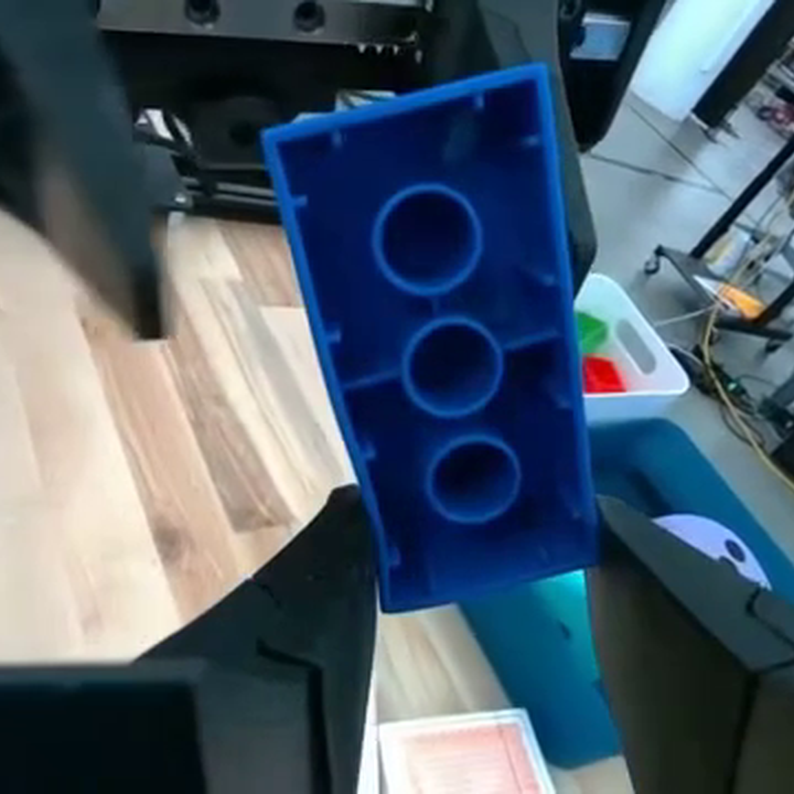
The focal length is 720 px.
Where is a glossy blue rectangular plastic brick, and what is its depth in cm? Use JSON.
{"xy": [417, 184], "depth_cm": 8.2}
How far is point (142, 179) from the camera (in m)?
0.085
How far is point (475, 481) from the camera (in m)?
0.096
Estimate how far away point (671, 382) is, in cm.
57.2
